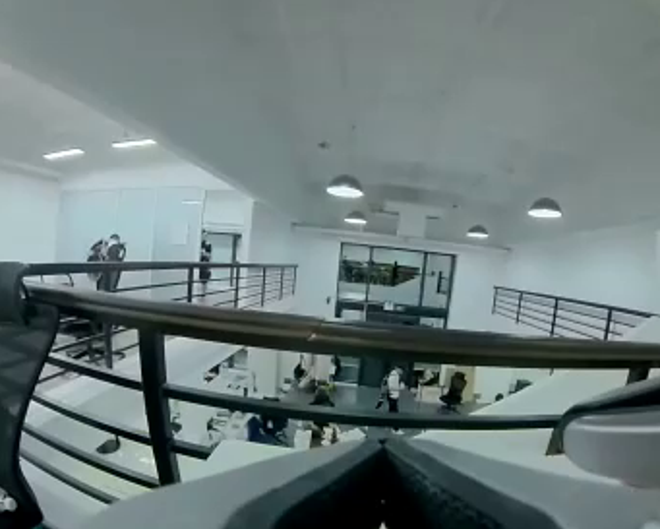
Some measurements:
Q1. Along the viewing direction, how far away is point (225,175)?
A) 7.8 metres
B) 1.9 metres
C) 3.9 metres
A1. C

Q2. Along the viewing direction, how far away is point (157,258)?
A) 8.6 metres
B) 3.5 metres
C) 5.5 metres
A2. C

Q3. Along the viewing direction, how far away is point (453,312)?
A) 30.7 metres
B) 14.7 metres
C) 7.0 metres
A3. C

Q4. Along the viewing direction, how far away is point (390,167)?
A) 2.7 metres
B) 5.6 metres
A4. B

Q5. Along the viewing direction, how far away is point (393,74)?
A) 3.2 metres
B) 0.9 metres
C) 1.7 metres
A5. A

